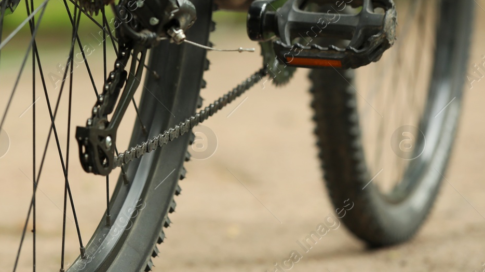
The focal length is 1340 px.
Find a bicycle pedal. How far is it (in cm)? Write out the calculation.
Position in the image: (327, 25)
Endpoints: (247, 26), (395, 23)
Size in pixels = sqrt((395 - 247)^2 + (26 - 23)^2) = 148 px
Real size: about 11.5 cm
Depth = focal length * real size / size in pixels = 1340 * 11.5 / 148 = 104.1 cm
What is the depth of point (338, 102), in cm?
124.9
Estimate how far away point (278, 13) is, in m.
1.04
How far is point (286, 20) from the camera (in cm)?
104.8
